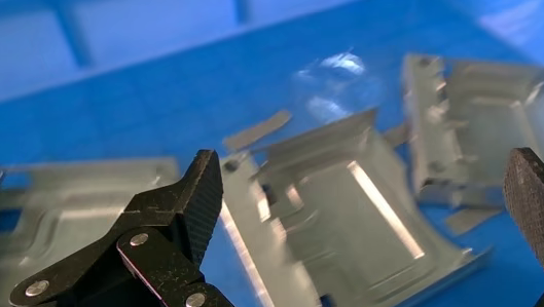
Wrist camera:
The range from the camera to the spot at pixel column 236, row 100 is 32.9 cm.
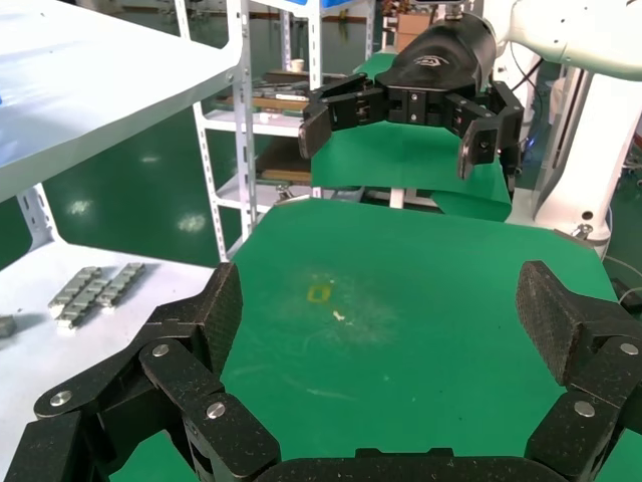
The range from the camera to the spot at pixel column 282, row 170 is 191.7 cm.
